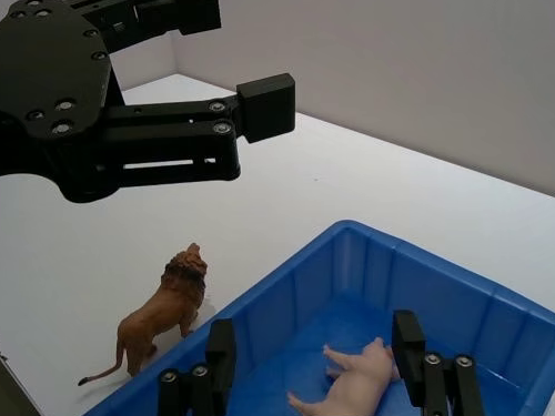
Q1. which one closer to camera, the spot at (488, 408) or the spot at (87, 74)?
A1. spot at (87, 74)

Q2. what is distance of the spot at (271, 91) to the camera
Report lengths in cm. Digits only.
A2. 13.5

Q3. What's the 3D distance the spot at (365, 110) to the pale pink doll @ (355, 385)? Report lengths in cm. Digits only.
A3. 42.7

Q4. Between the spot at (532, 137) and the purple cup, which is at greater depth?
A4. can't see any purple cup

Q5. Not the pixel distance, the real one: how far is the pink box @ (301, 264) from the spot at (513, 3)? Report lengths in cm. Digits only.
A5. not in view

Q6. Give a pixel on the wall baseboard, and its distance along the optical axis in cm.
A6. wall baseboard not found

